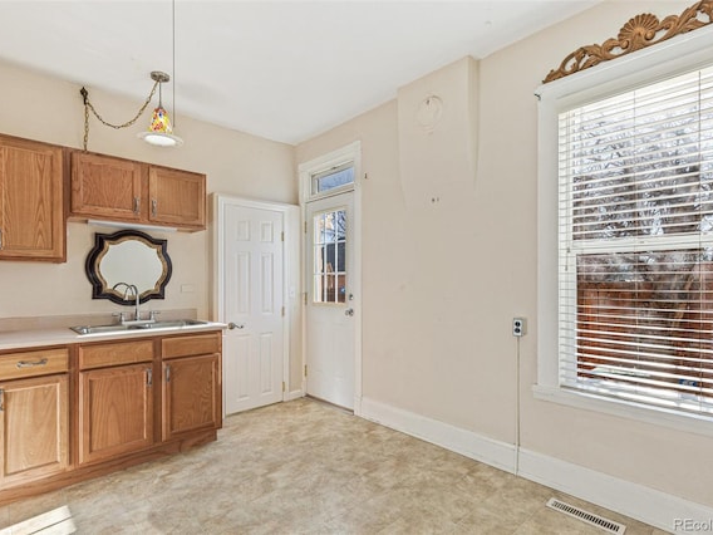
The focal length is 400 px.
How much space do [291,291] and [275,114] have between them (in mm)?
1790

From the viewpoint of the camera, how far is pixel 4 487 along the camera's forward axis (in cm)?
227

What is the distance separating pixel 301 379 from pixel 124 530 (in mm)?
2423

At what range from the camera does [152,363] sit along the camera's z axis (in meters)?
2.85

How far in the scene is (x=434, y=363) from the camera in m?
3.15

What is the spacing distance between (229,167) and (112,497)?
2.88 m

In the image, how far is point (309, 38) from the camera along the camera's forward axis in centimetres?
258

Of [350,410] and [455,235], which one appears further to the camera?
[350,410]

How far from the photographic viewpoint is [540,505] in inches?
89.6

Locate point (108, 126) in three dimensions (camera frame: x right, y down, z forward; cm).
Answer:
(-202, -115, 324)

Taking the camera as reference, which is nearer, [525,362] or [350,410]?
[525,362]

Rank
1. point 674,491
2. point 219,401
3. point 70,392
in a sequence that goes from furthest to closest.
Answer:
point 219,401
point 70,392
point 674,491

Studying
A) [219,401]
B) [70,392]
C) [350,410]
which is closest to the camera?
[70,392]

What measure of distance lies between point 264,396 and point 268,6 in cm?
333

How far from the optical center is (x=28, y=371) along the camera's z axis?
7.76 ft

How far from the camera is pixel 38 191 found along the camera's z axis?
2651 millimetres

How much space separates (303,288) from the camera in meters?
4.40

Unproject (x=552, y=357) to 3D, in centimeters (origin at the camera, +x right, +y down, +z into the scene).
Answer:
(122, 56, 248)

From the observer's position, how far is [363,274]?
376 cm

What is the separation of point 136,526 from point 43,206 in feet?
6.88

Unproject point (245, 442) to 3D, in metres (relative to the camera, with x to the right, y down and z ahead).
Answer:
(-0.89, 1.39, 3.17)

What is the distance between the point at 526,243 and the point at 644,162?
2.45 feet

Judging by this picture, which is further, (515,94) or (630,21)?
(515,94)
